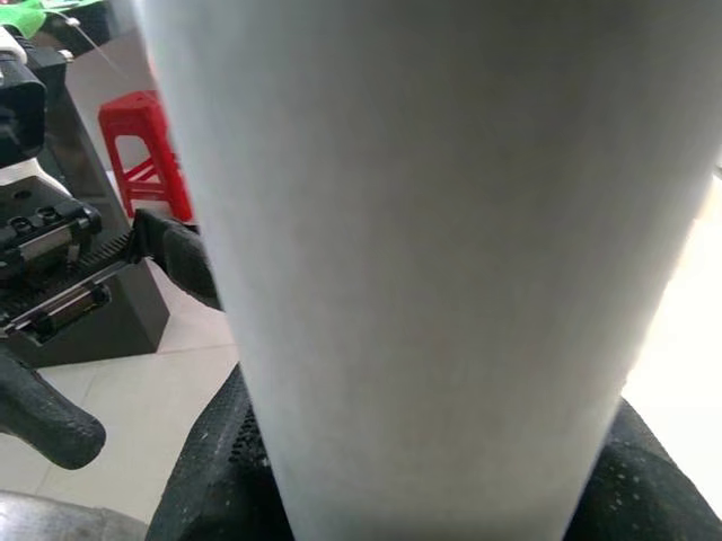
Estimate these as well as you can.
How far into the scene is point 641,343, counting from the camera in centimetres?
5.4cm, roughly.
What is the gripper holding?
It appears to be holding a large, pale grey, tapered object that looks like a cup.
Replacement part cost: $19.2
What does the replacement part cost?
$19.2
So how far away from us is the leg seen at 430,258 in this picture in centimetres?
The leg seen at 430,258 sits about 4.3cm away.
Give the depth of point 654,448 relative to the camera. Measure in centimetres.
I'd say 6.3cm.
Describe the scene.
A pale grey, tapered object fills the middle of the view, with black gripper fingers at its lower sides. On the left is another black mechanical gripper, with a red plastic stool and a dark grey panel behind it. The floor has light tiles, and bright light comes in from the right.
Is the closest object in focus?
No, it's blurry
